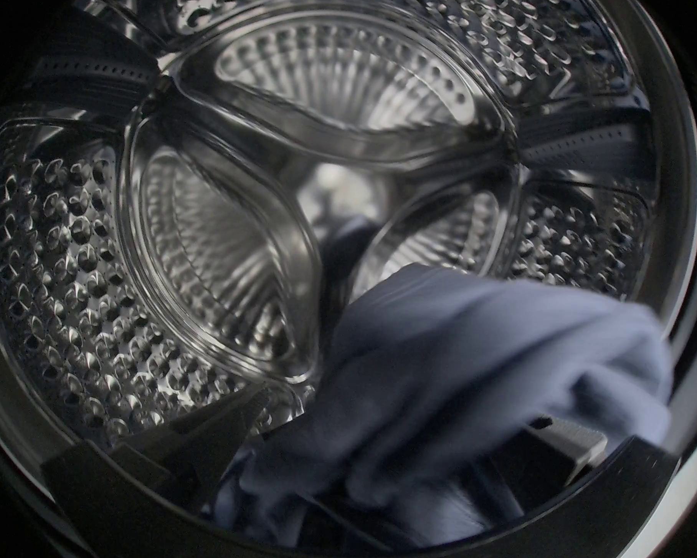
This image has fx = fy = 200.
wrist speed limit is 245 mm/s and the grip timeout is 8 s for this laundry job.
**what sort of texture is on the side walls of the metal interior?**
rows of small raised bumps

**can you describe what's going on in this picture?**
the camera is looking into a shiny metal drum, like the inside of a washing machine. a crumpled bluish-grey cloth is in the lower right, blurred as if it's moving, with dark gripper parts around it at the bottom.

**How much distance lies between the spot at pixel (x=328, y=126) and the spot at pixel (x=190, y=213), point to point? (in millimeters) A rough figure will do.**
approx. 157 millimetres

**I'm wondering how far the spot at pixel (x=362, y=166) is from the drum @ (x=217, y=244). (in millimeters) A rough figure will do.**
approx. 163 millimetres

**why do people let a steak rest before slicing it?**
resting helps the meat hold on to more of its juices when you cut it.

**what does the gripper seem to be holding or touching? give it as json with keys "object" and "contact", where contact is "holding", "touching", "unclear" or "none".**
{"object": "bluish-grey cloth", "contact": "unclear"}

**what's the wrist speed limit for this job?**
the wrist speed limit is 245 mm/s.

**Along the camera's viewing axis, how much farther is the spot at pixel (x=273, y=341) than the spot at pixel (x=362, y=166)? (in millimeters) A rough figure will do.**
approx. 77 millimetres

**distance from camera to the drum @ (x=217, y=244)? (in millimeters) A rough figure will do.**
approx. 185 millimetres

